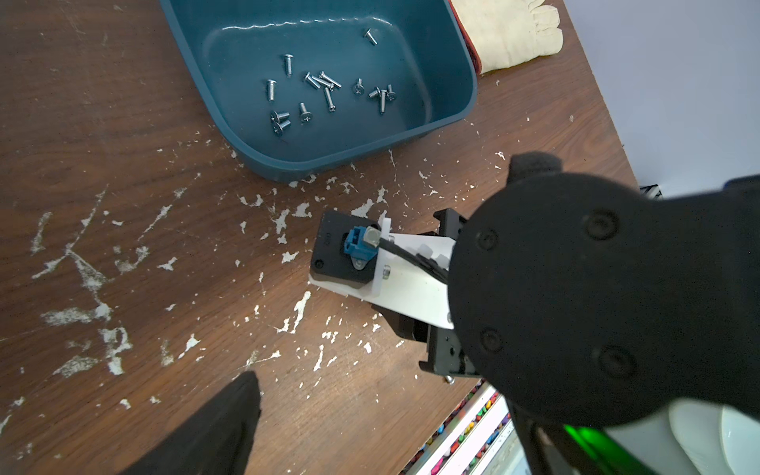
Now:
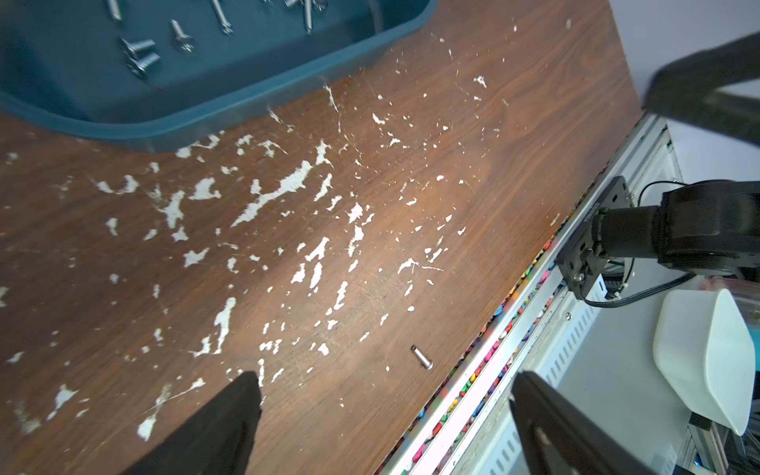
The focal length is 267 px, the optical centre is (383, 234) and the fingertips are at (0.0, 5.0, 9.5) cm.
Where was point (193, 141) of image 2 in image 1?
[302, 178]
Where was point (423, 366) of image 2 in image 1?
[446, 382]
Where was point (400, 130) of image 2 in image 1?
[438, 184]
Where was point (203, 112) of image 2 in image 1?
[318, 163]
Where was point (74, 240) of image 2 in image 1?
[219, 232]
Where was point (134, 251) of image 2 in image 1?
[253, 246]
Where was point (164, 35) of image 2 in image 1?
[294, 110]
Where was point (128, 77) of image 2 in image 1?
[270, 133]
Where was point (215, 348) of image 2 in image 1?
[291, 328]
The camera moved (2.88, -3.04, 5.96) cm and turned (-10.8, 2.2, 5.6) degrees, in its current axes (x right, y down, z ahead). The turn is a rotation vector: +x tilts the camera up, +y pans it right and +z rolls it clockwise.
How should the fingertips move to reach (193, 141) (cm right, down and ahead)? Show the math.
In image 1: (302, 178)
Lens distortion: small
Corrected for the turn = (302, 178) rotated by (10.8, -2.2, -5.6) degrees = (278, 131)
Parallax in x = 278 - 193 = 85 px
Pixels from centre = 278 - 383 = -105 px
Depth = (focal length * move right - pixels from centre * move ahead) / parallax = (267 * 2.88 - (-105) * 5.96) / 85 = (768.96 - (-625.8)) / 85 = 1394.76 / 85 = 16.4 cm
Right of the camera ≈ -11.6 cm
Down from the camera ≈ -5.4 cm
Offset = (right, down, depth) - fingertips = (-11.6, -5.4, 16.4) - (0.0, 5.0, 9.5) = (-11.6, -10.4, 6.9) cm
Is that point where the fingertips would close? no
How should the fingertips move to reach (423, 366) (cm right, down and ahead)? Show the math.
In image 1: (446, 382)
Lens distortion: small
Corrected for the turn = (446, 382) rotated by (10.8, -2.2, -5.6) degrees = (441, 315)
Parallax in y = 315 - 366 = -51 px
Pixels from centre = 315 - 234 = 81 px
Depth = (focal length * move down - pixels from centre * move ahead) / parallax = (267 * (-3.04) - 81 * 5.96) / (-51) = (-811.68 - 482.76) / (-51) = -1294.44 / (-51) = 25.4 cm
Right of the camera ≈ 3.9 cm
Down from the camera ≈ 11.9 cm
Offset = (right, down, depth) - fingertips = (3.9, 11.9, 25.4) - (0.0, 5.0, 9.5) = (3.9, 6.9, 15.9) cm
Is that point where the fingertips would close? no
